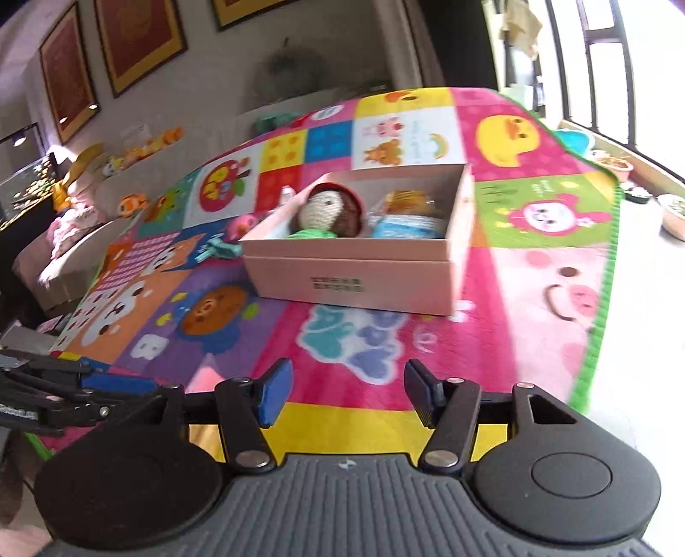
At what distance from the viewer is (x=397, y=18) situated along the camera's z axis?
0.67m

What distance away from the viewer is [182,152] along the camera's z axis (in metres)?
1.37

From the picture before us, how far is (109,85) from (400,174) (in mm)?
2267

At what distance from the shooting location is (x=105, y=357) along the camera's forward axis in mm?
309

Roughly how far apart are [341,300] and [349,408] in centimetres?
10.7

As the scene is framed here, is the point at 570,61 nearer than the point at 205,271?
No

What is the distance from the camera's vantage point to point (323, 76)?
1.19 metres

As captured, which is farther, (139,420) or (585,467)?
(139,420)

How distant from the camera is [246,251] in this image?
29.8cm

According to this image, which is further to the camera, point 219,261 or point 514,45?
point 514,45

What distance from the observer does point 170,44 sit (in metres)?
1.17

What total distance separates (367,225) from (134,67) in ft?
6.79

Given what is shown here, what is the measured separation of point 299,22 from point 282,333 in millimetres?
1515

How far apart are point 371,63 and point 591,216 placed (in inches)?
49.53

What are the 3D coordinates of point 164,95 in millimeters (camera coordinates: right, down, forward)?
(-1059, -1130, 1374)

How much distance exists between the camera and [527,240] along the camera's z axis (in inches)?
12.41

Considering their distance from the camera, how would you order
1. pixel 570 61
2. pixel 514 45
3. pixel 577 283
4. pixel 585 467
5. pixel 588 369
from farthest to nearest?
1. pixel 570 61
2. pixel 514 45
3. pixel 577 283
4. pixel 588 369
5. pixel 585 467

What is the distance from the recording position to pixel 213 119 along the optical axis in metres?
1.43

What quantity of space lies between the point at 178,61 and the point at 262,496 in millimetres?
2001

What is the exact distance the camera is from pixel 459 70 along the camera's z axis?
33.49 inches

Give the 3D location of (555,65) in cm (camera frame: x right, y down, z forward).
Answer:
(236.8, -255.1, 234.0)

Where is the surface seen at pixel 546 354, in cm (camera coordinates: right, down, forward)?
(14.2, 4.6, 19.3)

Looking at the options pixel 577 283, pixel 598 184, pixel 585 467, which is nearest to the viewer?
pixel 585 467
